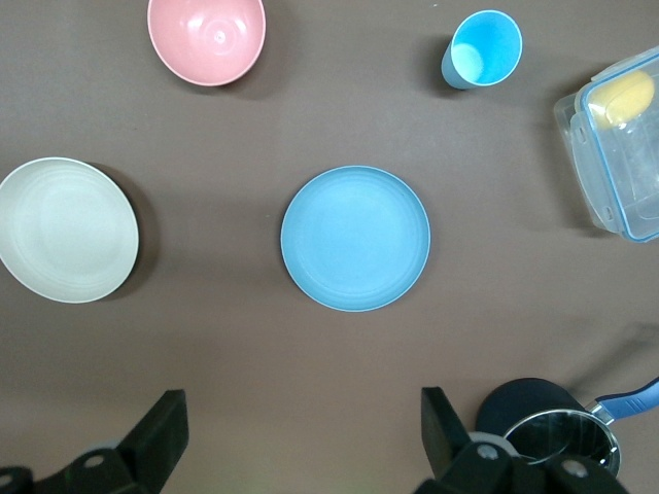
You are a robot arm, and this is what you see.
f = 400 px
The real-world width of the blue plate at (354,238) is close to two hundred four millimetres.
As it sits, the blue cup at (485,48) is fifty-seven millimetres tall.
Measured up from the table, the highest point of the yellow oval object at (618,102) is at forty-six millimetres.
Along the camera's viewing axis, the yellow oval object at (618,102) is four hundred seventy-six millimetres out.
